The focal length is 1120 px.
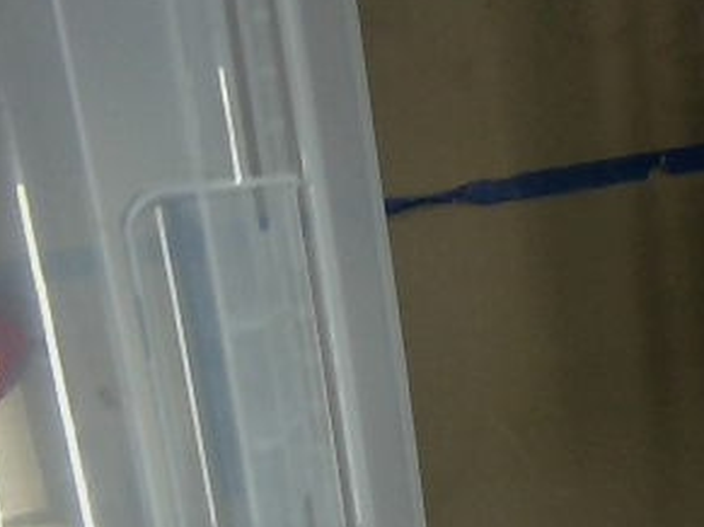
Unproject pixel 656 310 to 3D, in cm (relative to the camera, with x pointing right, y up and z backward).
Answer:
(11.6, -1.8, -42.0)

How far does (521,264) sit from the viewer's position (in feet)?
1.371

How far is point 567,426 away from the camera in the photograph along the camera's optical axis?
431 mm

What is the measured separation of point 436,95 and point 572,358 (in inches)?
4.46

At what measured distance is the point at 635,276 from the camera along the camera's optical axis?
16.42 inches

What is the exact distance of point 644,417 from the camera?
1.407 feet

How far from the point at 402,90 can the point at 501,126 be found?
0.126ft

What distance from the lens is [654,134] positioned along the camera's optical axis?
1.329 feet

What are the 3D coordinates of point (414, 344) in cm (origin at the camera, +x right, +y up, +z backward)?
(2.4, -3.1, -42.7)

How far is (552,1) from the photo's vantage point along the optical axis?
0.397 meters

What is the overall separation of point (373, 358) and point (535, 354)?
0.198 meters

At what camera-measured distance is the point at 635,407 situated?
1.405ft

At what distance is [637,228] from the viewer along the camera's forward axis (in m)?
0.413

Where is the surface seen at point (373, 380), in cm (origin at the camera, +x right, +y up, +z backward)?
(0.5, -2.5, -24.1)

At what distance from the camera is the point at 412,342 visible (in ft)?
1.399

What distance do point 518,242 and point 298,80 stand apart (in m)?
0.205
